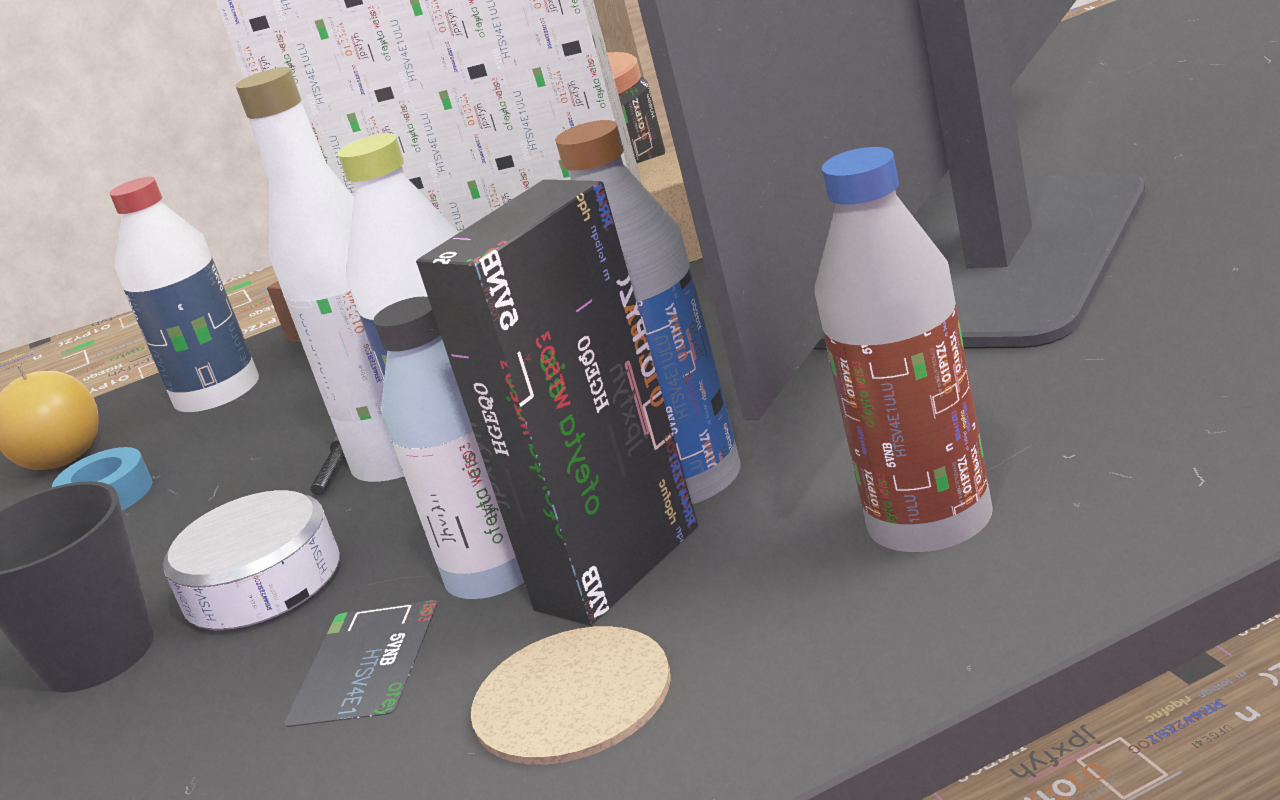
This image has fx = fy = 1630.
depth reading for the box at (x=561, y=395): 71.3 cm
distance camera to the bolt at (x=328, y=468): 94.0 cm
the bottle at (x=179, y=301) vs the cup at (x=72, y=589) farther: the bottle
camera depth of the spot at pixel (x=575, y=292): 71.3 cm
